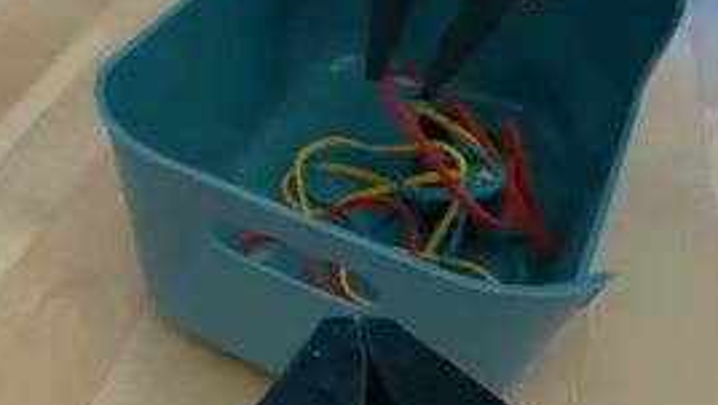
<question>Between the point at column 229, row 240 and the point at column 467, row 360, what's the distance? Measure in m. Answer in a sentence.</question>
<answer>Taking depth into account, the point at column 229, row 240 and the point at column 467, row 360 are 0.071 meters apart.</answer>
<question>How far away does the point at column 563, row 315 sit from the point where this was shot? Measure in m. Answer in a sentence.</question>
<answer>From the viewpoint of this photo, the point at column 563, row 315 is 0.210 meters away.</answer>
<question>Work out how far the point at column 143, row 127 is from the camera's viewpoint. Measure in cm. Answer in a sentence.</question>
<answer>The distance from the camera to the point at column 143, row 127 is 25.7 centimeters.</answer>
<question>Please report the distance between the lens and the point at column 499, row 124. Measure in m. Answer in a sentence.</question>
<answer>Measured from the camera, the point at column 499, row 124 is 0.375 meters away.</answer>
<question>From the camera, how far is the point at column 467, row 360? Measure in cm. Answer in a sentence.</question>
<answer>The camera is separated from the point at column 467, row 360 by 22.0 centimeters.</answer>
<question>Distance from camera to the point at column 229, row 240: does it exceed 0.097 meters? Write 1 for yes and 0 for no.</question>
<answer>1</answer>
